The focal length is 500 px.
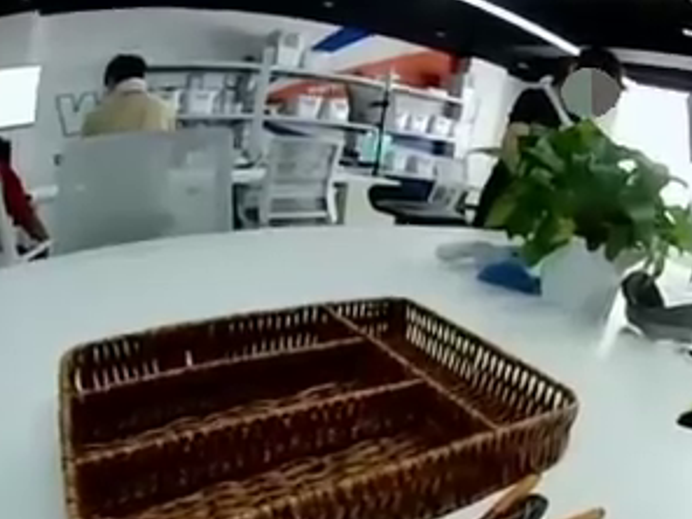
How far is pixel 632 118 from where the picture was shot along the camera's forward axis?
4.322 metres

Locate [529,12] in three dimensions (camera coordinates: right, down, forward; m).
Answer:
(1.536, -2.485, 4.096)

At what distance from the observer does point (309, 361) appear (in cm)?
39.9

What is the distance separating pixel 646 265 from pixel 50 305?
89.5 cm

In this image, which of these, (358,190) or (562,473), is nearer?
(562,473)

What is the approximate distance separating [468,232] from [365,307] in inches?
36.45

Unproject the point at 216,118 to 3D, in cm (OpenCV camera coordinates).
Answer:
(-123.8, -139.6, 447.9)

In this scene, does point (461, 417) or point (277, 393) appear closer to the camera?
point (461, 417)

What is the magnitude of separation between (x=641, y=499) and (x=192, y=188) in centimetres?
113.1

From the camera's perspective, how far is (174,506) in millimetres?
261

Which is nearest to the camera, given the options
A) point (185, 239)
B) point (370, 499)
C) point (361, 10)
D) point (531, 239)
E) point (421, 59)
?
point (370, 499)

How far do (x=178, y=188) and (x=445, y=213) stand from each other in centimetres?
137.9

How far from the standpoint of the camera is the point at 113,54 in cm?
401.9

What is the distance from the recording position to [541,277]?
802 mm

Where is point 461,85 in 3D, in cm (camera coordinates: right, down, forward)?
(113.5, -195.7, 507.3)

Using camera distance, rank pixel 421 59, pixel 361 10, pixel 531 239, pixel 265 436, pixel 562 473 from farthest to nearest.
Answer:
pixel 421 59 > pixel 361 10 > pixel 531 239 > pixel 562 473 > pixel 265 436

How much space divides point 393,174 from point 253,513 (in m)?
4.680

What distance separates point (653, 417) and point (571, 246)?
0.352 metres

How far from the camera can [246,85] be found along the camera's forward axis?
14.791 ft

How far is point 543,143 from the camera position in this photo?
703 millimetres

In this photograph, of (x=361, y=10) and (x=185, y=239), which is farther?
(x=361, y=10)

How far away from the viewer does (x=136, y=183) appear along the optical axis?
44.36 inches

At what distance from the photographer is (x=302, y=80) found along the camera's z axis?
4551 millimetres
